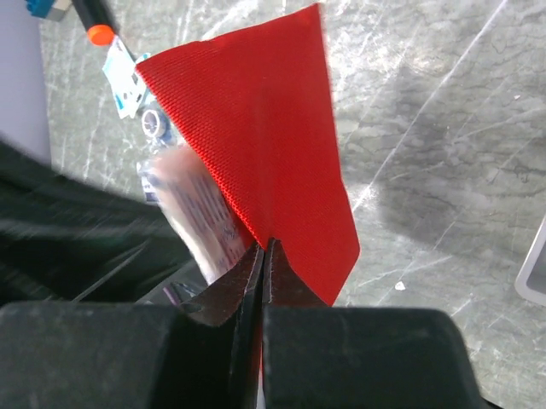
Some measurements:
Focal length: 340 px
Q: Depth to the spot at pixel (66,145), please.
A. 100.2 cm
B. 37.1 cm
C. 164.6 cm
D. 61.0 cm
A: D. 61.0 cm
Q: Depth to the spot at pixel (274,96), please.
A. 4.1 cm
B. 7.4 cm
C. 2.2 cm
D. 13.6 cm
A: D. 13.6 cm
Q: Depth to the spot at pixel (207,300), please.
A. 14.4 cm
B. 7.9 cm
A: B. 7.9 cm
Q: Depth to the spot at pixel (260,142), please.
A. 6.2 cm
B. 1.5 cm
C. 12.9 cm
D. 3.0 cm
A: C. 12.9 cm
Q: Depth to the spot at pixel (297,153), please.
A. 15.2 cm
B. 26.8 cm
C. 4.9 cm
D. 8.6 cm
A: A. 15.2 cm
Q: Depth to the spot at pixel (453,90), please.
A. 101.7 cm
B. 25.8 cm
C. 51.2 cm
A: B. 25.8 cm
